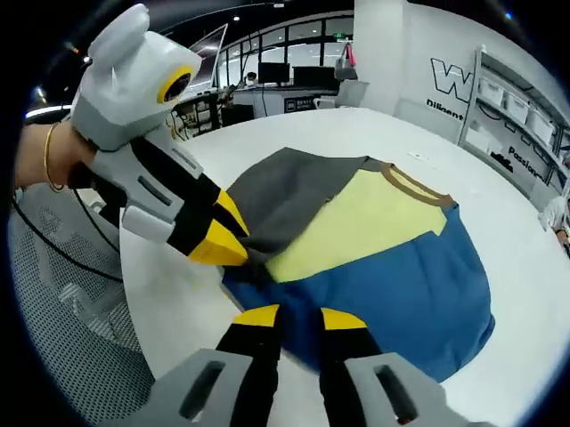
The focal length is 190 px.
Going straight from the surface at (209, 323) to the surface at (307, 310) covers 76 mm.
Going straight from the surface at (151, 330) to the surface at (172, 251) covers 88 mm.
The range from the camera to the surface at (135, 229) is 74 mm.
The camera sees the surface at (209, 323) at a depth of 119 mm.
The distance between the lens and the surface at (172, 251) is 166 mm.
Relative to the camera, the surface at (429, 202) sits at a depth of 231 mm.
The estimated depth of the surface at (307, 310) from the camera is 119 mm.
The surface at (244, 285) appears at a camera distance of 137 mm.
